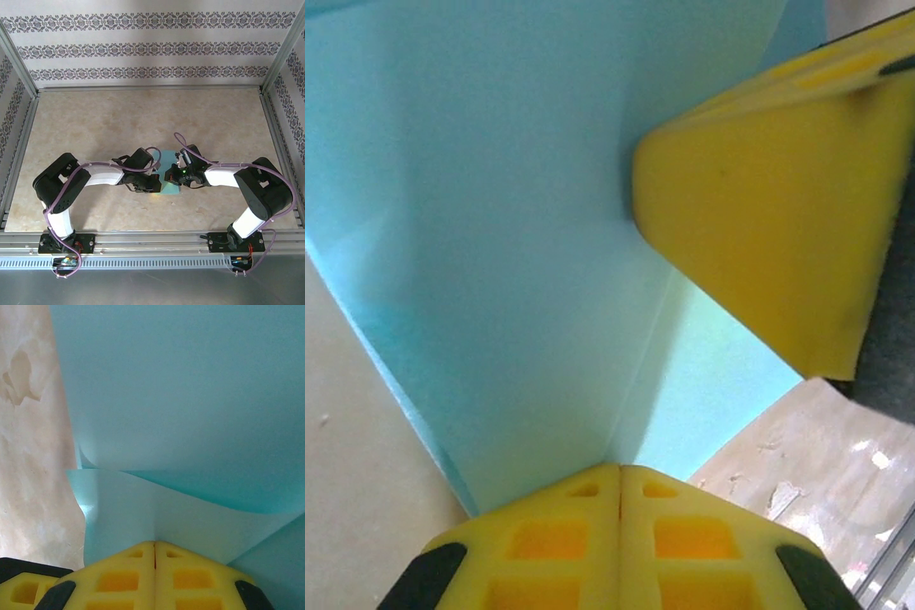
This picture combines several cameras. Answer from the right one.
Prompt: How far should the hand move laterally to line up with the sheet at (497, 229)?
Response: 1.6 cm left

